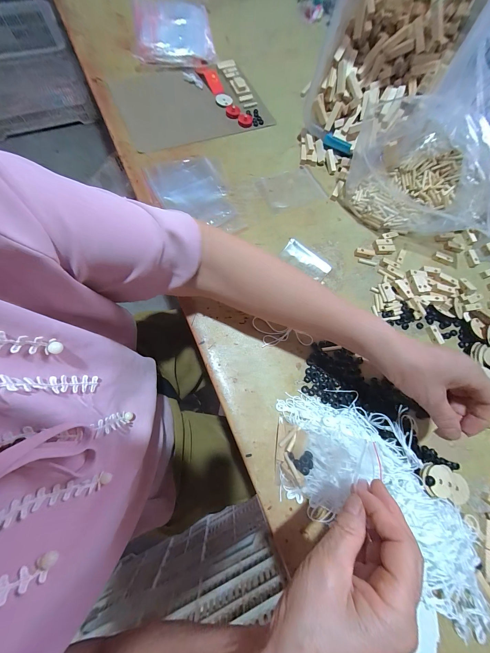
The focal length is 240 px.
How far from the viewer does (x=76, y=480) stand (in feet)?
0.68

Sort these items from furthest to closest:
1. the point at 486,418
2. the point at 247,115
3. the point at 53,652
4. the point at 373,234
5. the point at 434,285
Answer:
the point at 247,115, the point at 373,234, the point at 434,285, the point at 486,418, the point at 53,652

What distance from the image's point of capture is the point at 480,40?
327 mm

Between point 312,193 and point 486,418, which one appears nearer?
point 486,418

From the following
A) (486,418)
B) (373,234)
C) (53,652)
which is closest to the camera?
(53,652)

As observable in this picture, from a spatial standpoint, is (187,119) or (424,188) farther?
(187,119)

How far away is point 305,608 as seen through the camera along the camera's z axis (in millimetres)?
150

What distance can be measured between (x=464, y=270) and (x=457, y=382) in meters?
0.30

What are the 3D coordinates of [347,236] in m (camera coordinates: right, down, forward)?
(0.179, -0.158, 0.413)

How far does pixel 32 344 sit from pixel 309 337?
0.996 ft

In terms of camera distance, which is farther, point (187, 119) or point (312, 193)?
point (187, 119)

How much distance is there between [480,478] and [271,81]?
1082mm

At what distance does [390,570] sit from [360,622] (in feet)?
0.12

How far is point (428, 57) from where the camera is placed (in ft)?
1.25

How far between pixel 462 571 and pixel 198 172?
25.30 inches

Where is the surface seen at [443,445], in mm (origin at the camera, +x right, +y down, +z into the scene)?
(266, 159, 316)

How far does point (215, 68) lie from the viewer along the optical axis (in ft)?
1.70

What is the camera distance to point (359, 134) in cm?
41.3

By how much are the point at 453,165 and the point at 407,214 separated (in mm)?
135

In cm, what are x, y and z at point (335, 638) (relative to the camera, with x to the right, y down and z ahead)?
(5.2, 18.1, 13.7)

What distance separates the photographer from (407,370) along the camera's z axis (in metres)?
0.23

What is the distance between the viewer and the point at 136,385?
11.86 inches

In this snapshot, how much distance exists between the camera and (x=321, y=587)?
15.4 cm
